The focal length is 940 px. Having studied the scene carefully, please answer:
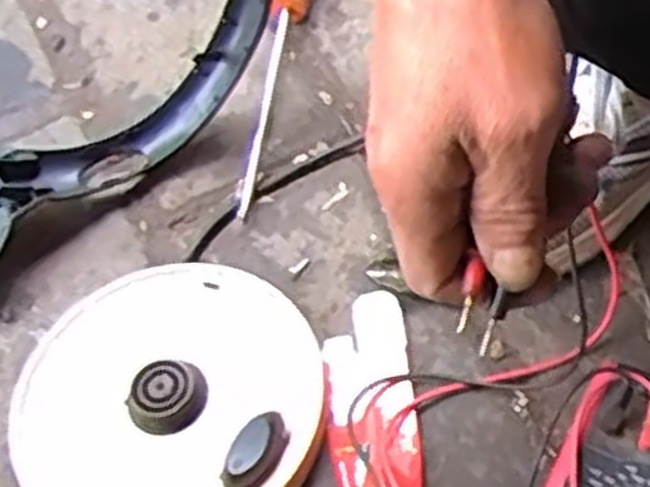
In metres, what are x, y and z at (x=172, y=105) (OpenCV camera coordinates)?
(-0.083, -0.078, 0.564)

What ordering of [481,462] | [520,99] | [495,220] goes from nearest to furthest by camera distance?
[520,99] < [495,220] < [481,462]

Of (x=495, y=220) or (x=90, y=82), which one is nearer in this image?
(x=495, y=220)

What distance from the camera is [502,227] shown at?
0.309m

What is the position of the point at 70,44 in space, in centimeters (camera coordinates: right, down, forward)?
(-15.3, -12.3, 62.7)

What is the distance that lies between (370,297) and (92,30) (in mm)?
266

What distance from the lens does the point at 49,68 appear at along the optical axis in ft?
2.035

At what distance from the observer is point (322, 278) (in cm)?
51.8

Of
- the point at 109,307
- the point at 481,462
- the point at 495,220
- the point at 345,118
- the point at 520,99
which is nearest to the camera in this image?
the point at 520,99

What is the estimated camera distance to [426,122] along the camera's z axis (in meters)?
0.289

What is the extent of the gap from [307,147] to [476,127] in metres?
0.285

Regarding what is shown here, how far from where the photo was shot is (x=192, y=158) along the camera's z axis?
56.8cm

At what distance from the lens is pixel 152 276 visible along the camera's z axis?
514 millimetres

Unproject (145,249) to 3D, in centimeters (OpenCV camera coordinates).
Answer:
(-9.5, 0.4, 54.6)

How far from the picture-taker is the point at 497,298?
1.090 feet

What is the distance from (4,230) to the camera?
1.729 feet

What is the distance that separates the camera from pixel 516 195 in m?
0.299

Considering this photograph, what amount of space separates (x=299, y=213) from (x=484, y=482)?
18.3 cm

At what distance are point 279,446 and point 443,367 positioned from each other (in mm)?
91

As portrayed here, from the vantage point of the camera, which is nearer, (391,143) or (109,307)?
(391,143)

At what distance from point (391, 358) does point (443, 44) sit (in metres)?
0.237

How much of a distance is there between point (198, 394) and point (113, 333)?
64mm

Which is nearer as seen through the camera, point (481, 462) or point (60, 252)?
point (481, 462)
